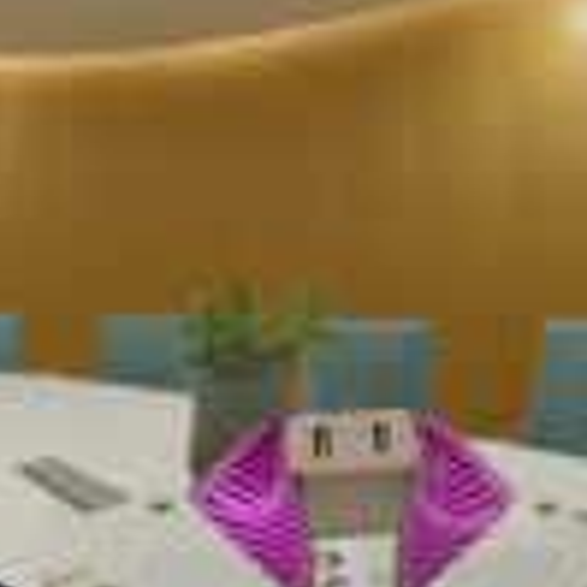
**Question:** Checking: how far is pixel column 506, row 400 from my camera right now in metres? Roughly is fine.
**Answer:** 2.6

**Question:** Which is the far one, pixel column 518, row 121 or pixel column 151, row 471?
**Answer:** pixel column 518, row 121

**Question:** Find the distance between pixel column 275, row 121 and the camera. Measure in metres. Roughly is fine.
**Answer:** 3.2

